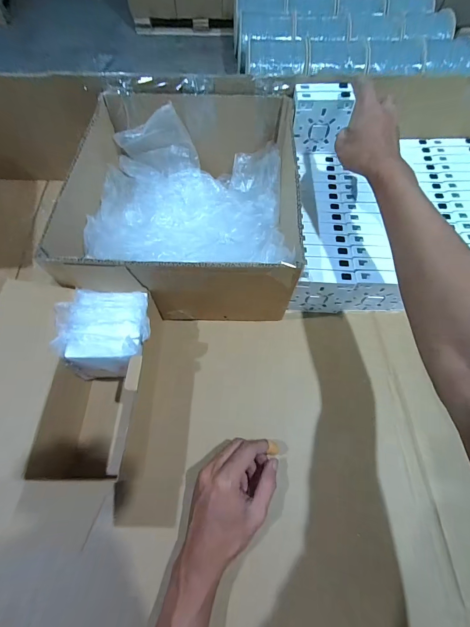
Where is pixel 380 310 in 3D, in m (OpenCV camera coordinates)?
(0.233, -0.005, 0.481)

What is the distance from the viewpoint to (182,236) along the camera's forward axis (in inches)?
18.65

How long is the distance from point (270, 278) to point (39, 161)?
58.9 cm

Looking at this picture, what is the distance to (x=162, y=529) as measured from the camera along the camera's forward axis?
35.0cm

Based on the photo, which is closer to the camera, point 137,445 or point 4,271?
point 137,445

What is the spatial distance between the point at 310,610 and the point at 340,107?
2.123 feet

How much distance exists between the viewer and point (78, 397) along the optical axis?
0.396m

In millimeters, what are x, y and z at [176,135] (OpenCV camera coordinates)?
(-99, -304, 513)

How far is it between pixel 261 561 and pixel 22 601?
25.7 cm

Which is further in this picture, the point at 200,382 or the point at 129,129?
the point at 129,129

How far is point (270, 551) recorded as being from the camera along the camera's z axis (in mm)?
340

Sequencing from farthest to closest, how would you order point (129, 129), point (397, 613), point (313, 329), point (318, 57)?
1. point (318, 57)
2. point (129, 129)
3. point (313, 329)
4. point (397, 613)

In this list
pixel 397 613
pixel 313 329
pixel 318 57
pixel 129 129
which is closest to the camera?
pixel 397 613

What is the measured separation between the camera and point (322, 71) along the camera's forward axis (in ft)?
5.775

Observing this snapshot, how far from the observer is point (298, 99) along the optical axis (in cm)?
44.9

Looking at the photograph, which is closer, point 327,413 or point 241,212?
point 327,413

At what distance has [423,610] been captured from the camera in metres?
0.322

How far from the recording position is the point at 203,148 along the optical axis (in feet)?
2.402

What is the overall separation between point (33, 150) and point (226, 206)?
0.433m

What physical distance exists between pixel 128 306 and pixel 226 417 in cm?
20.3

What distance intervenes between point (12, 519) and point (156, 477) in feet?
0.519

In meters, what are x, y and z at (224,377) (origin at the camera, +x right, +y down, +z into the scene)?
(-0.016, 0.095, 0.445)

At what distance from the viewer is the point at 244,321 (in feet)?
1.559
